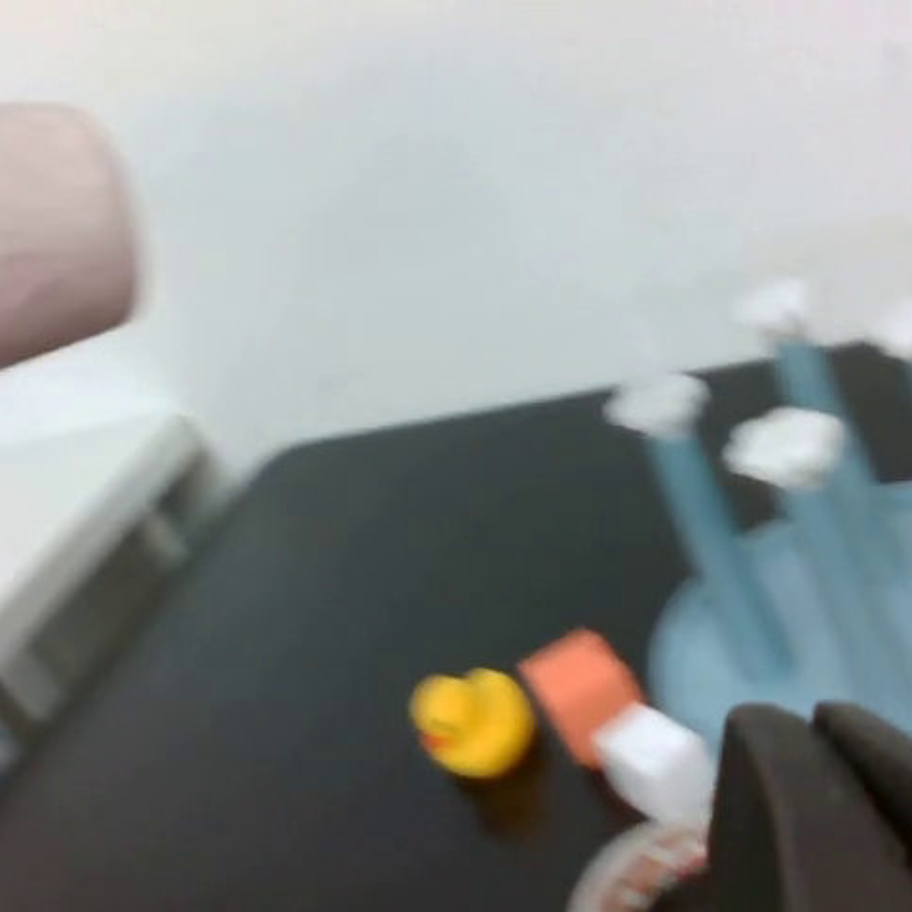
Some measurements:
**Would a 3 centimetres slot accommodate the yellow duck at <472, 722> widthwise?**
No.

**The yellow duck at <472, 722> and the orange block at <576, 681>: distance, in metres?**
They're about 0.052 metres apart.

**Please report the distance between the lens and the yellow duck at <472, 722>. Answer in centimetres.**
49.4 centimetres, roughly.

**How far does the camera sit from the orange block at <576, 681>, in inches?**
About 18.4 inches.

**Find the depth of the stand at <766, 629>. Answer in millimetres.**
Looks like 455 millimetres.

